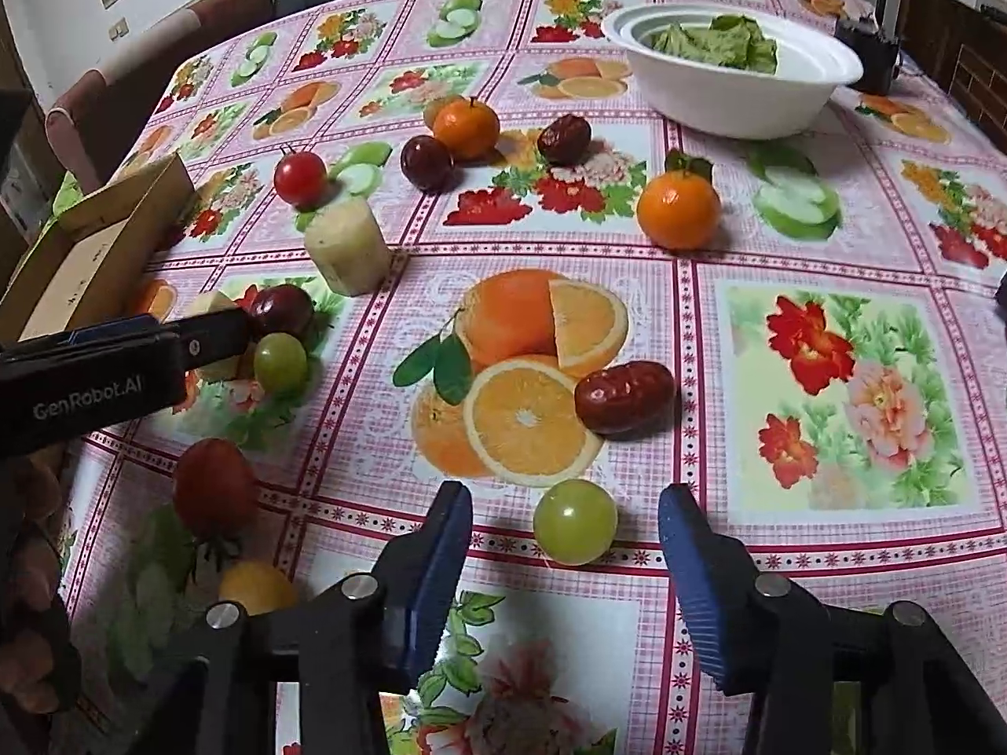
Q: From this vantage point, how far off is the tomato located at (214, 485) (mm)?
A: Approx. 119 mm
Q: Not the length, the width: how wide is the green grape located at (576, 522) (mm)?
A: Approx. 21 mm
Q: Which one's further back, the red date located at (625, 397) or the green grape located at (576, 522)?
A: The red date
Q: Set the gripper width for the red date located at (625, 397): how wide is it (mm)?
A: Approx. 20 mm
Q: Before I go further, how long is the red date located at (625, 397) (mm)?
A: Approx. 31 mm
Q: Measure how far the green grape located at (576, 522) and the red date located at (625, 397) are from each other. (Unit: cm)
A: Approx. 4 cm
